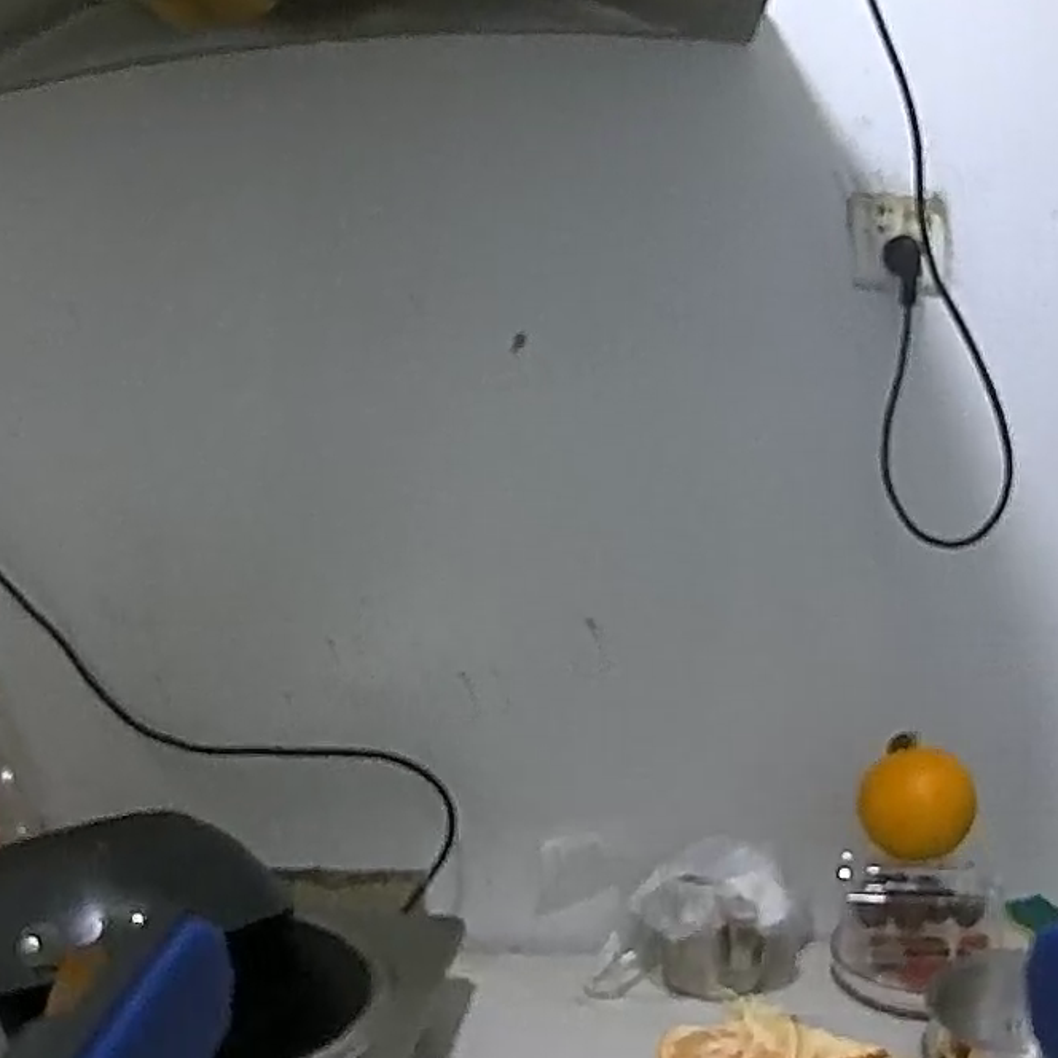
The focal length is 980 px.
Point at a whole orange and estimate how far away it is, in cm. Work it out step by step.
Position in the image: (913, 800)
Edges: (880, 848), (955, 757)
Size in the image = sqrt((955 - 880)^2 + (848 - 757)^2) = 118 px
True size ≈ 9.1 cm
Depth = focal length * true size / size in the image = 980 * 9.1 / 118 = 75.6 cm
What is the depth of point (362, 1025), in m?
0.56
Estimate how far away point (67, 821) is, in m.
0.83
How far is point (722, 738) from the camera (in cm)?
84.8
